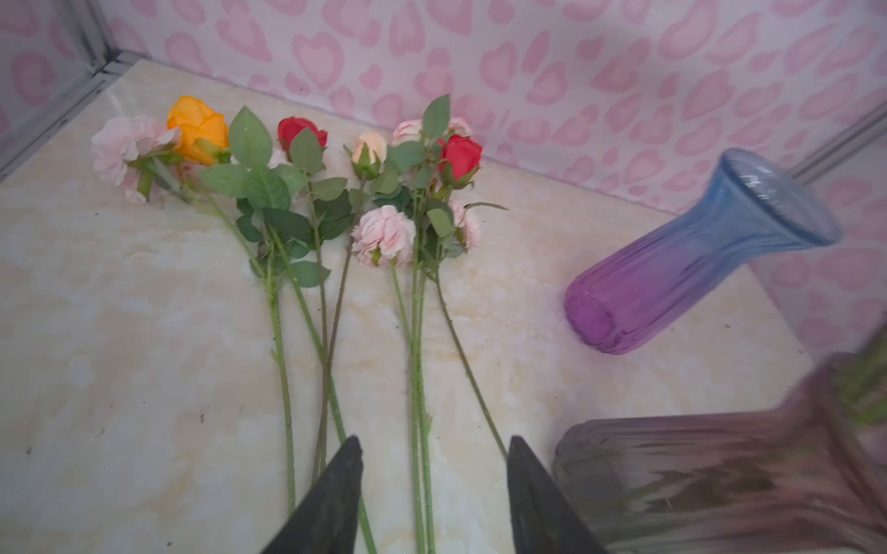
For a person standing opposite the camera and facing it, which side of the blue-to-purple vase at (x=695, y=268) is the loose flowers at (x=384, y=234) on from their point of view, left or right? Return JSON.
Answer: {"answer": "right"}
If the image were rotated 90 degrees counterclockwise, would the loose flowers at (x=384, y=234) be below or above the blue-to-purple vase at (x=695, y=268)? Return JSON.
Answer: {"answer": "below"}
